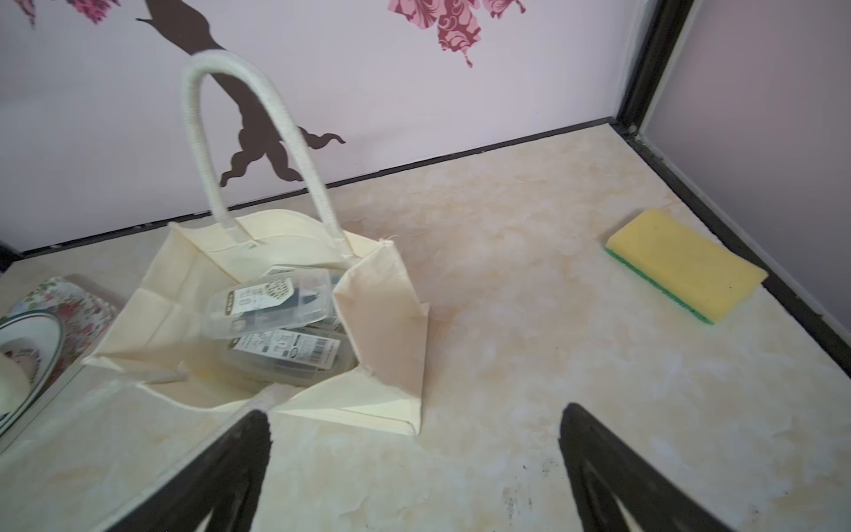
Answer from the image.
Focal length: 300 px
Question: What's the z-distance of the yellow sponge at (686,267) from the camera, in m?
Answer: Approximately 0.306m.

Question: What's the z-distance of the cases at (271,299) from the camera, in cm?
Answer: Approximately 27.1cm.

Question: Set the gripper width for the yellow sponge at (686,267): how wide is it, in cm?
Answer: Approximately 7.5cm.

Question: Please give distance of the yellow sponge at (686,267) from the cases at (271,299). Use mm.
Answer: Approximately 412mm.

